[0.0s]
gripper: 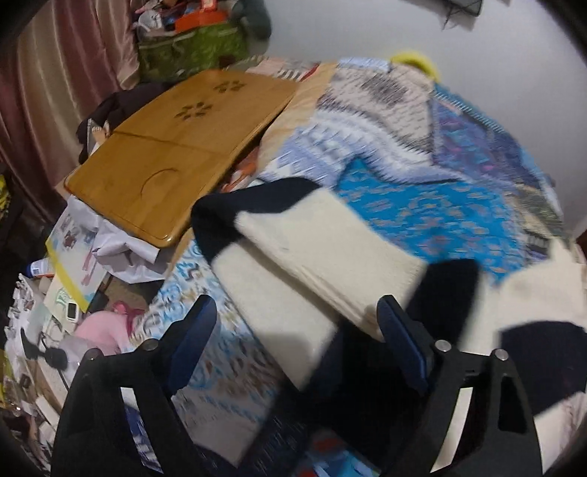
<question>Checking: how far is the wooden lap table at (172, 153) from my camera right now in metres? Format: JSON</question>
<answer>{"value_m": 0.317}</answer>
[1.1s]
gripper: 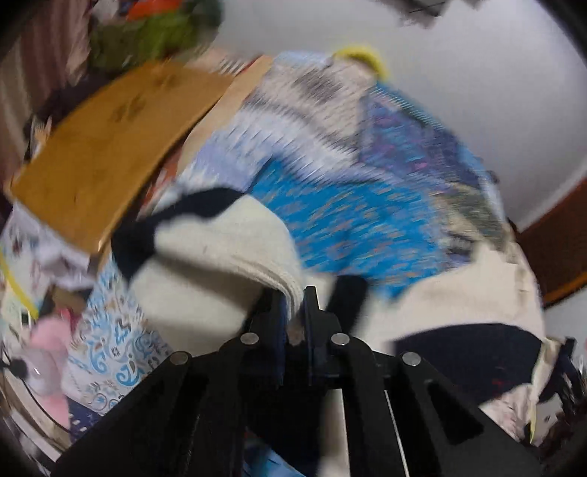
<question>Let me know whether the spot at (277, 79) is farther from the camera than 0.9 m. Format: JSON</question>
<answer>{"value": false}</answer>
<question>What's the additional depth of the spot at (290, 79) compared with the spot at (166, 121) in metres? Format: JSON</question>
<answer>{"value_m": 0.077}</answer>
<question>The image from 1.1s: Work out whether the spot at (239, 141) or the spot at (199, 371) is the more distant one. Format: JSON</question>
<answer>{"value": "spot at (239, 141)"}</answer>
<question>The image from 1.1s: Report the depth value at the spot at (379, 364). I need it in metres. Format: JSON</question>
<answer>{"value_m": 0.068}</answer>
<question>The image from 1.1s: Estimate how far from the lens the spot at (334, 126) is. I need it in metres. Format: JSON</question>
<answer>{"value_m": 0.406}</answer>
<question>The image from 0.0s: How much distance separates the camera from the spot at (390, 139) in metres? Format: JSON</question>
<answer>{"value_m": 0.345}</answer>
